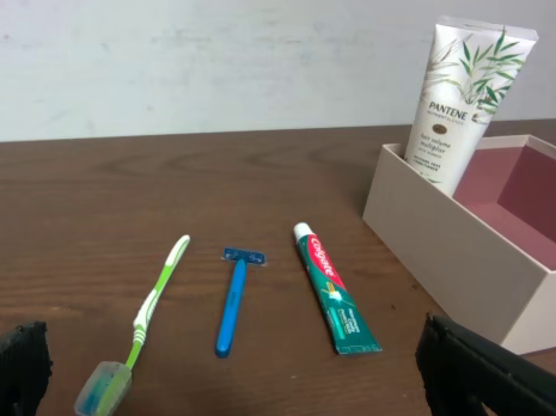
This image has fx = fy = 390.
Of the two, the blue razor and the green-and-white toothbrush, the farther is the blue razor.
The white tube is approximately 6.1 centimeters in width.
The distance from the camera to the white tube comes out to 29.3 centimeters.
